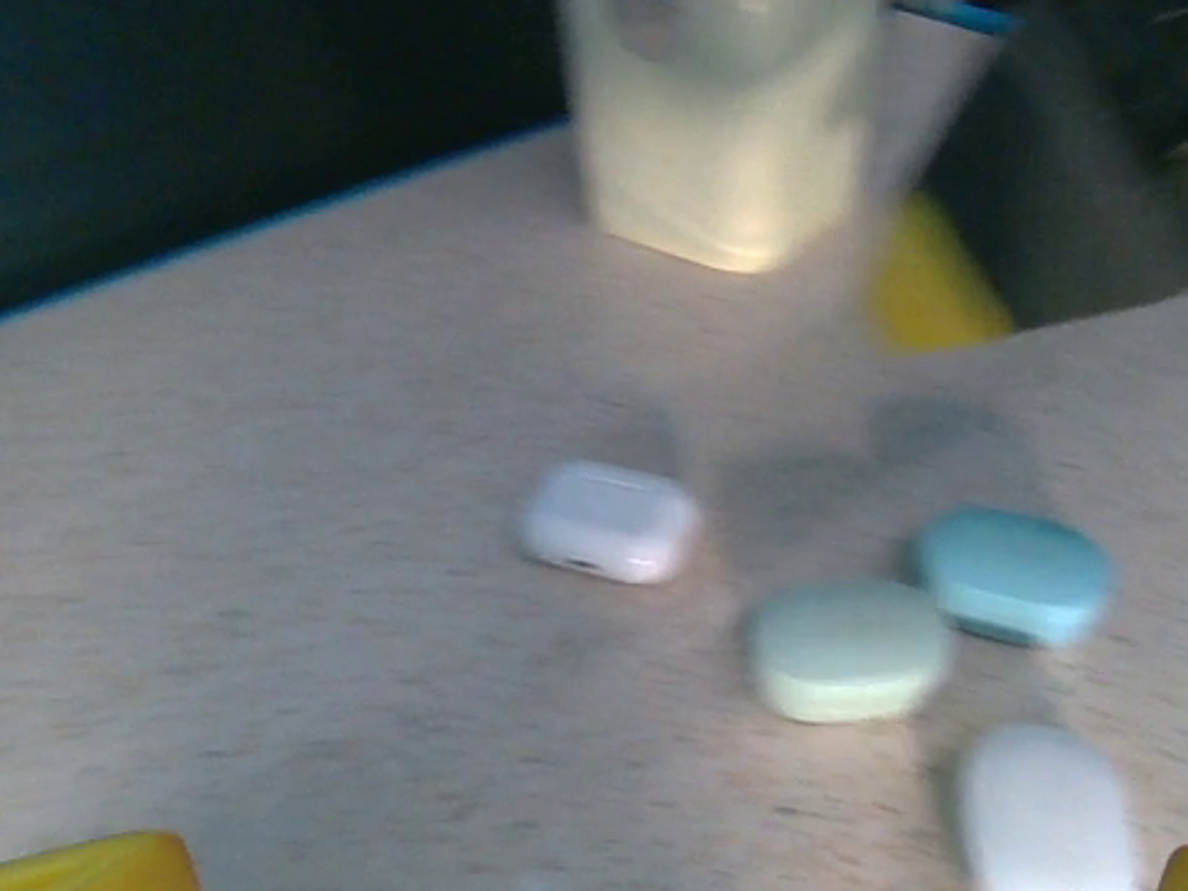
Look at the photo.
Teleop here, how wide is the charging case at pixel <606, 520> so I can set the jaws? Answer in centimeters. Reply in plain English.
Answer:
From the image, the width of the charging case at pixel <606, 520> is estimated at 5.8 cm.
